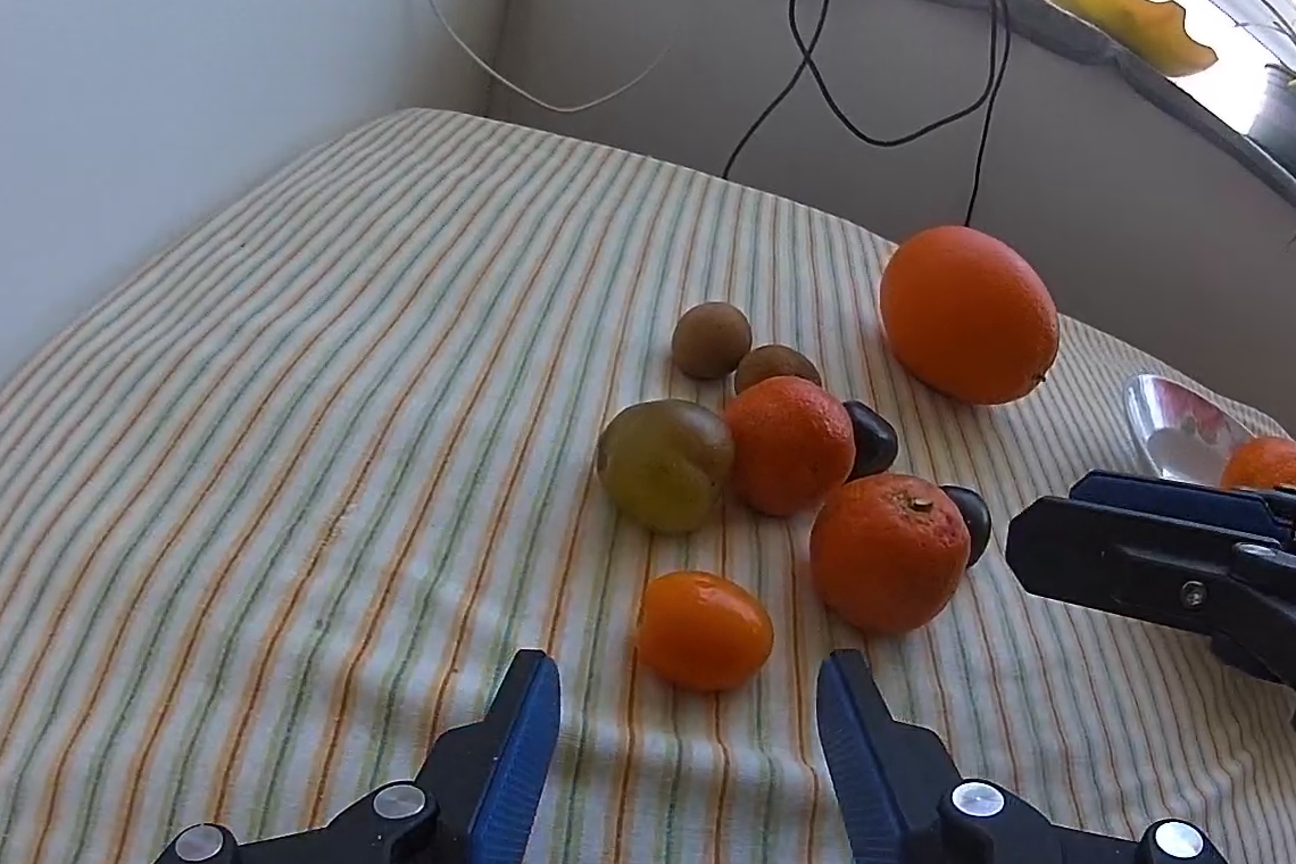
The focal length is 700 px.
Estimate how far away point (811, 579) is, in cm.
17.2
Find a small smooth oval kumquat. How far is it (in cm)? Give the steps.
Location: (705, 631)
Endpoints: (635, 621), (773, 645)
Size in the image = √((773 - 635)² + (645 - 621)²) = 140 px
True size ≈ 2.8 cm
Depth = focal length · true size / size in the image = 700 · 2.8 / 140 = 14.0 cm
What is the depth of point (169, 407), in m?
0.149
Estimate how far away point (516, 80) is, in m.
0.483
